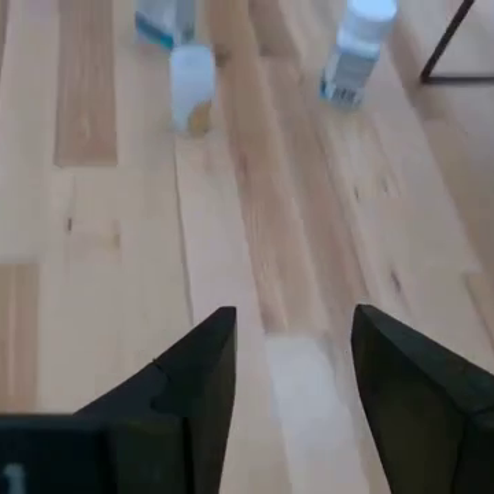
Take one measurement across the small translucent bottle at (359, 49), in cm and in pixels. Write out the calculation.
True size ≈ 3.4 cm
Opposite edges: (336, 42), (378, 56)
Apparent size = sqrt((378 - 336)^2 + (56 - 42)^2) = 44 px
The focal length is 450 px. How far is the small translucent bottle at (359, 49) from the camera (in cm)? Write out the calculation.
Distance from the camera = focal length * true size / apparent size = 450 * 3.4 / 44 = 34.8 cm
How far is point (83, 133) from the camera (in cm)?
34.6
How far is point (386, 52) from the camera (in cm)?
44.1
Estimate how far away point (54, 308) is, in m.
0.278
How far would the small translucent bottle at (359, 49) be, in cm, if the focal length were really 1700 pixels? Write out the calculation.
Distance from the camera = focal length * true size / apparent size = 1700 * 3.4 / 44 = 131.4 cm
